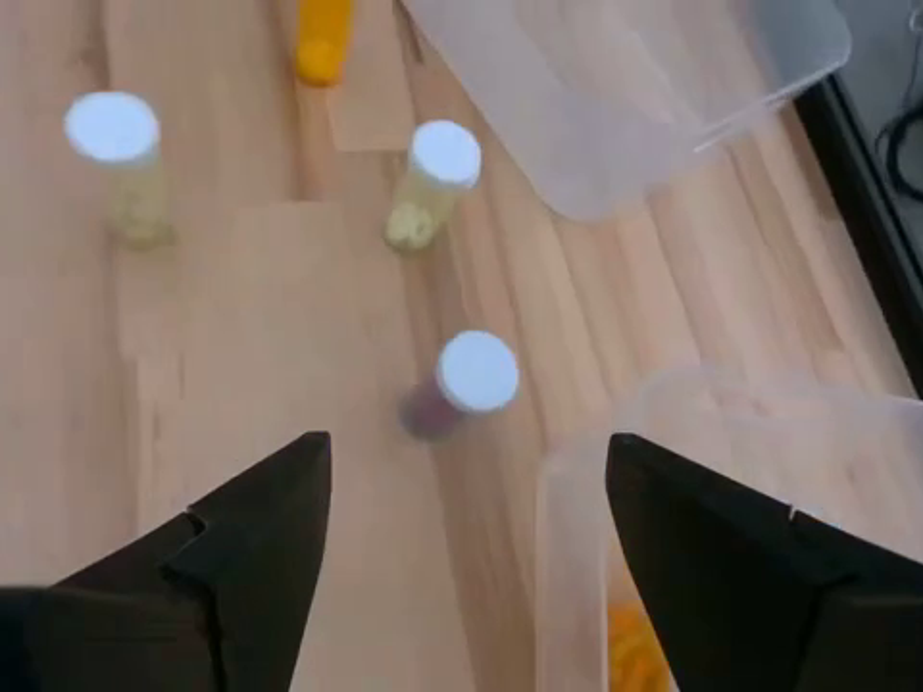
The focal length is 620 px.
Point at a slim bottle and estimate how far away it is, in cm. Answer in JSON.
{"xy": [108, 122], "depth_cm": 19.2}
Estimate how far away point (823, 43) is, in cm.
28.0
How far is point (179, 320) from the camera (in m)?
0.239
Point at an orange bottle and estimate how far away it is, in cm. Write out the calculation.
Pixel: (318, 50)
Edge pixels: (298, 40), (346, 44)
Size in pixels = √((346 − 298)² + (44 − 40)²) = 48 px
Real size ≈ 2.1 cm
Distance = focal length × real size ÷ size in pixels = 620 × 2.1 ÷ 48 = 27.1 cm
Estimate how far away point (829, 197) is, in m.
0.364
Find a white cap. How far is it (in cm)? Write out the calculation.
Pixel: (475, 368)
Edge pixels: (437, 371), (518, 371)
Size in pixels = 518 − 437 = 81 px
Real size ≈ 2.7 cm
Distance = focal length × real size ÷ size in pixels = 620 × 2.7 ÷ 81 = 20.7 cm
